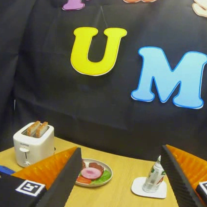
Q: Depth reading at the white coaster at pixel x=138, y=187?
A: 21.2 inches
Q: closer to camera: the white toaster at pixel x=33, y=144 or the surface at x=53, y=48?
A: the white toaster at pixel x=33, y=144
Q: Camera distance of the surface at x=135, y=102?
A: 31.2 inches
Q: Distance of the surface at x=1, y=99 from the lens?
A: 38.8 inches
